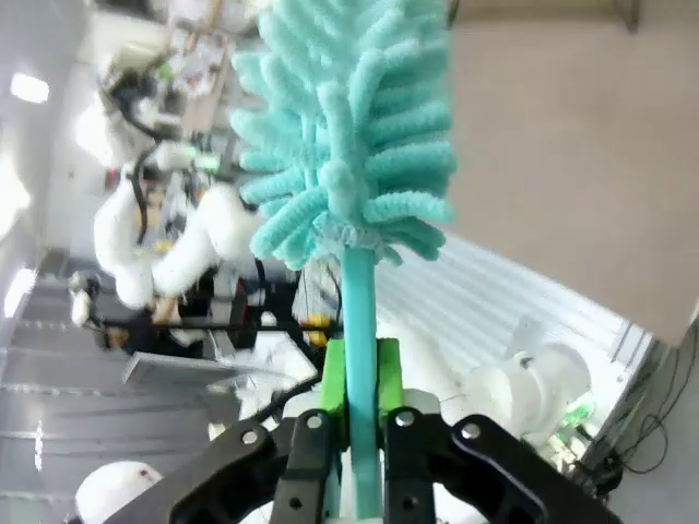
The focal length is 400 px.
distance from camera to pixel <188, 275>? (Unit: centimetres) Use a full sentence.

The estimated depth of pixel <188, 275> from the camera is 103.1 cm.

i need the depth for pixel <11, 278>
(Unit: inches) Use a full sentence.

In camera coordinates, pixel <11, 278> has a depth of 132.2 in.

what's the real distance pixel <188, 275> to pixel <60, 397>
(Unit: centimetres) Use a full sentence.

The estimated distance from pixel <60, 397> to pixel <188, 275> is 299.4 cm.

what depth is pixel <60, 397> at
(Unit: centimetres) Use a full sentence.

Pixel <60, 397> has a depth from the camera of 275.2 cm.

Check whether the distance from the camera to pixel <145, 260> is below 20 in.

No

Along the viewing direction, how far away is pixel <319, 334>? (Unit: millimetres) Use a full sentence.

The depth of pixel <319, 334> is 1154 mm.

